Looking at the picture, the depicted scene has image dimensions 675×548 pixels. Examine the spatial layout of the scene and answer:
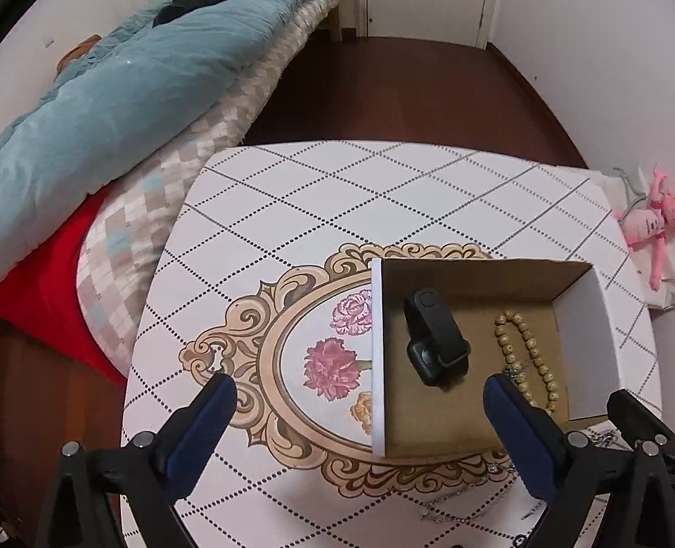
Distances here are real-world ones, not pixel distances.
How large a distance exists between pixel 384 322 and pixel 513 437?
6.26 inches

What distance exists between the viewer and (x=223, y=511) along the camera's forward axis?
6.58 inches

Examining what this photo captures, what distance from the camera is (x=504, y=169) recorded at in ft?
1.010

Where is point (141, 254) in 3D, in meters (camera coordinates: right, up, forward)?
(-0.225, 0.025, 0.292)

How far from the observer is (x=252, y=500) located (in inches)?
6.80

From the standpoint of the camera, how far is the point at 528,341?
20.7 centimetres

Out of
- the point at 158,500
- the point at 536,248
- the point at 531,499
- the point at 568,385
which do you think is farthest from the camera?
the point at 536,248

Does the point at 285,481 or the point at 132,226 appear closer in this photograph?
the point at 285,481

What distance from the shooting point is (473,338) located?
0.717 feet

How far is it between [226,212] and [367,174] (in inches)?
6.12

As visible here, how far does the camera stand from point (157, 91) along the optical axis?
280 millimetres

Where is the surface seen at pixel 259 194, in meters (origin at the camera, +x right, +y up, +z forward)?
(-0.084, 0.085, 0.309)

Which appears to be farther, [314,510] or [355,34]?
[355,34]

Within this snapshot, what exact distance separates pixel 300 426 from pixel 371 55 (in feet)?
6.089

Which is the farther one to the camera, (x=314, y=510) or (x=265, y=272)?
(x=265, y=272)

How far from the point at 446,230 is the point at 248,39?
1.516ft

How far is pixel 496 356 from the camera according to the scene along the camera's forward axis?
0.687 ft

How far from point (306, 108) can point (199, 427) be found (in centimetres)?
129.5

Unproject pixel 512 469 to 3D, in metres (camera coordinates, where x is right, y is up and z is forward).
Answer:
(0.132, -0.149, 0.166)

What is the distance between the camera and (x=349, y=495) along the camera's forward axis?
17.3 centimetres

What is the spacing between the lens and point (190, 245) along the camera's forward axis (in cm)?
28.5

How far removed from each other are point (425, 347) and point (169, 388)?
0.213m

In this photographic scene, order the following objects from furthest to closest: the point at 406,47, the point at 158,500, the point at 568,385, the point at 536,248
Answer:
the point at 406,47
the point at 536,248
the point at 568,385
the point at 158,500
